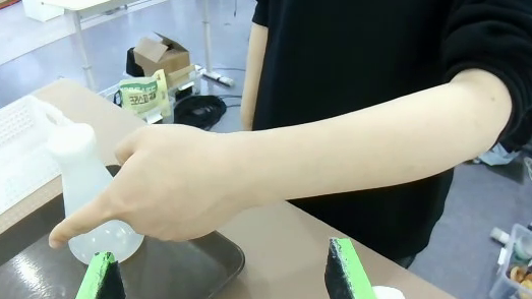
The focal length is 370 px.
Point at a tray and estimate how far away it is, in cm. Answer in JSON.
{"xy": [3, 287], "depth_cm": 42.0}
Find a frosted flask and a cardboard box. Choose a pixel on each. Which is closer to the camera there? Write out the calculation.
Frosted flask: at (86, 178), depth ≈ 37.7 cm
Cardboard box: at (166, 54), depth ≈ 223.7 cm
Depths: 37.7 < 223.7
Answer: frosted flask
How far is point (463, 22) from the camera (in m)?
0.278
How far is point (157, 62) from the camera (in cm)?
217.9
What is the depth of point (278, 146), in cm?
24.4
